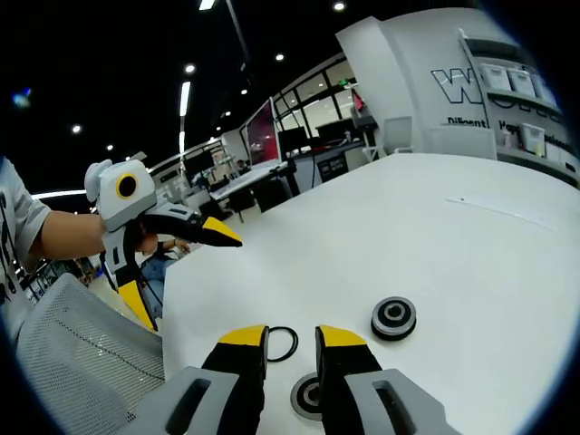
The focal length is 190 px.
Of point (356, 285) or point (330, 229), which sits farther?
point (330, 229)

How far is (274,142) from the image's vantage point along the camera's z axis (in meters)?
0.586

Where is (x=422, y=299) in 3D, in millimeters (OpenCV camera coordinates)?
(137, 71, 158)

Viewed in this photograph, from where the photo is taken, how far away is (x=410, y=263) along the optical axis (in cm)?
21.0

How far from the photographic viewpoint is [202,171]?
10.596 ft

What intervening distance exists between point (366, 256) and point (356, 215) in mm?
144

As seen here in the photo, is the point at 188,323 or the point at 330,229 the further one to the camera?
the point at 330,229

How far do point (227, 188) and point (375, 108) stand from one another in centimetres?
218.4

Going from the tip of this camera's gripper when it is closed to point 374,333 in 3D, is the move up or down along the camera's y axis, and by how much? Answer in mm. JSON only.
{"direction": "down", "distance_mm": 32}

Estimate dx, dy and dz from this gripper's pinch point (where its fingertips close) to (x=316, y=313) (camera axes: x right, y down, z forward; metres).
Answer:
(0.023, 0.028, 0.071)

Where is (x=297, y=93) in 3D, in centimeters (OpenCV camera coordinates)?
(13.5, -314.2, 356.1)

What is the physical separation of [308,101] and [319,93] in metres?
0.374

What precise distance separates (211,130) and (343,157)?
13.428ft

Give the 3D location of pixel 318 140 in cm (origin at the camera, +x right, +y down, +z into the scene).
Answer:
(36.5, -123.6, 239.8)

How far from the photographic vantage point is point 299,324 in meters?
0.189

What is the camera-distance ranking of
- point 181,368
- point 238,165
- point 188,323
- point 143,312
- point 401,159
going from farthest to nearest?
1. point 238,165
2. point 401,159
3. point 188,323
4. point 181,368
5. point 143,312

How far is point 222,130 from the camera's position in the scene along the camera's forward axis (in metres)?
4.490

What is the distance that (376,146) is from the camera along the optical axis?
2.037 metres

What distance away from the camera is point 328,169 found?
6.737ft

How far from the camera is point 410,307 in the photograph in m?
0.138

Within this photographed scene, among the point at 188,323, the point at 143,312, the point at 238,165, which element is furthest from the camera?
the point at 238,165

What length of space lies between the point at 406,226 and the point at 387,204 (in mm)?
106

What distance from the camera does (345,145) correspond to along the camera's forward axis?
2.058 m

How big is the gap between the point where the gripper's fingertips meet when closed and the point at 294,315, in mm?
84

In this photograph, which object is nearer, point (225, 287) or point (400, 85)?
point (225, 287)

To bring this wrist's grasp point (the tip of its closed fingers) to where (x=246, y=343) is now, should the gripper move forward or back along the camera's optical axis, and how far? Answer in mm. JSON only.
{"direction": "back", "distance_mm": 41}

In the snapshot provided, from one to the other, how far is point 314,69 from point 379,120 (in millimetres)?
2193
